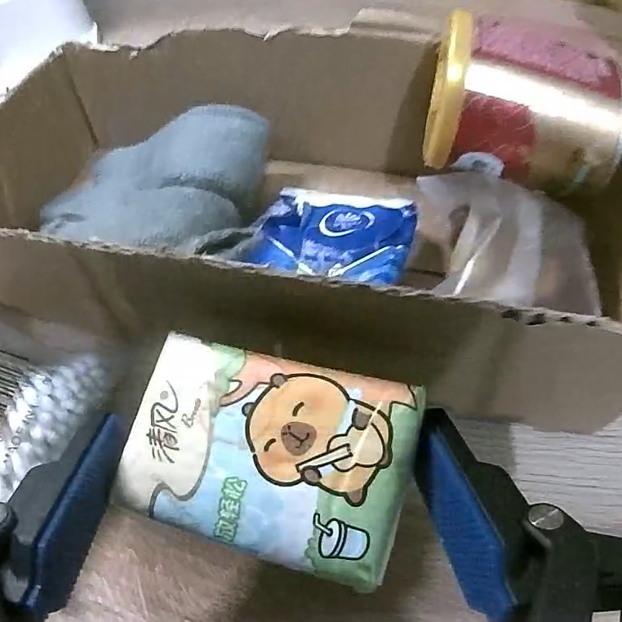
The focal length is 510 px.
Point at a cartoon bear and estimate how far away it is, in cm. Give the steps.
Location: (306, 433)
Edges: (245, 415), (391, 455)
Size in pixels = sqrt((391 - 245)^2 + (455 - 415)^2) = 151 px
Real size ≈ 3.2 cm
Distance = focal length * real size / size in pixels = 510 * 3.2 / 151 = 10.8 cm
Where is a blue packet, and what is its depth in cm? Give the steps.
Location: (311, 231)
Edges: (256, 223), (411, 244)
Size in pixels = sqrt((411 - 256)^2 + (244 - 223)^2) = 156 px
Real size ≈ 5.8 cm
Distance = focal length * real size / size in pixels = 510 * 5.8 / 156 = 19.0 cm
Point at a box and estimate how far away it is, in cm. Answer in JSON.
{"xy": [343, 99], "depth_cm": 20.2}
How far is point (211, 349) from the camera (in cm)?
11.5
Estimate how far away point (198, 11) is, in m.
0.38
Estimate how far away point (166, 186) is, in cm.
18.4
